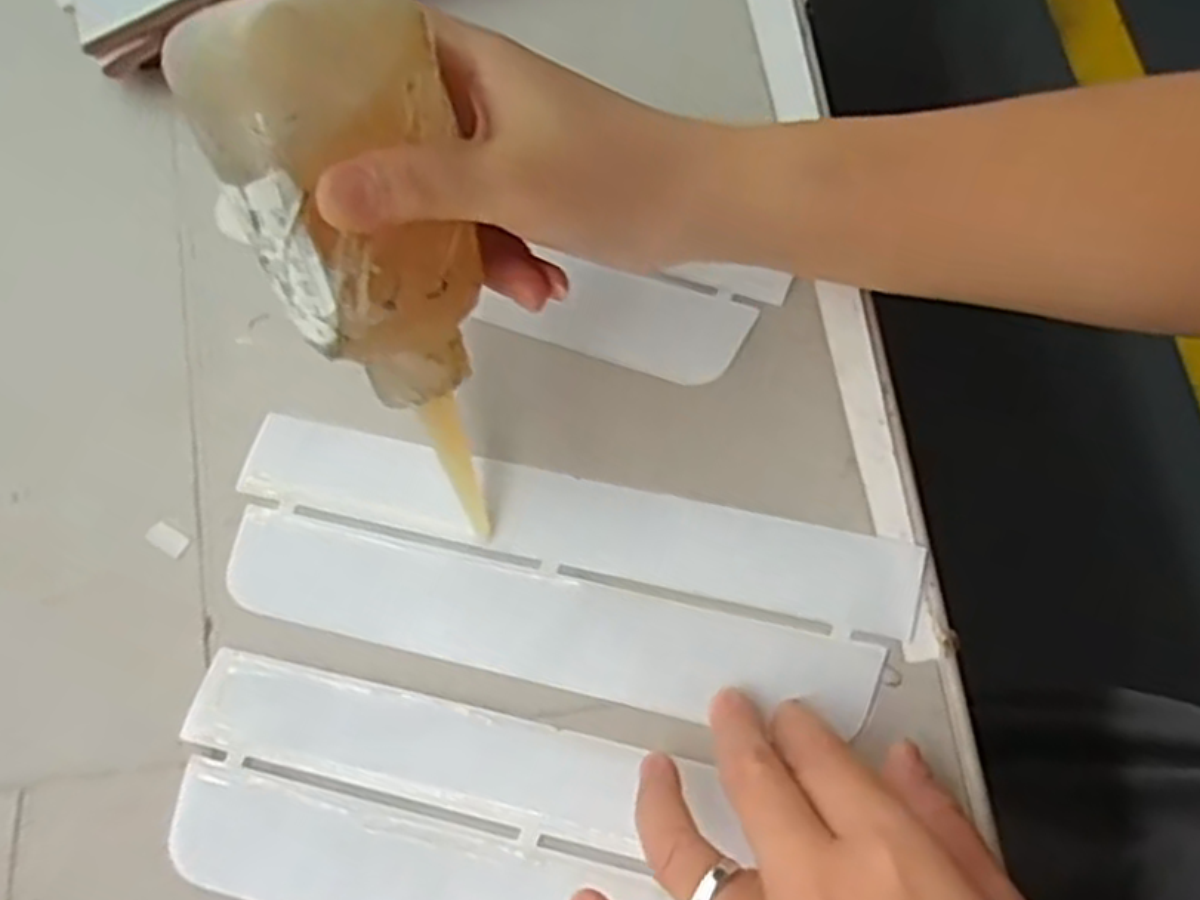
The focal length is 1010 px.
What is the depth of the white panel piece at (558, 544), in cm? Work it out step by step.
Endpoints: (236, 487), (916, 624)
Real size: about 22.6 cm
Size in pixels = sqrt((916 - 236)^2 + (624 - 487)^2) = 694 px
Distance from the camera = focal length * real size / size in pixels = 1010 * 22.6 / 694 = 32.9 cm
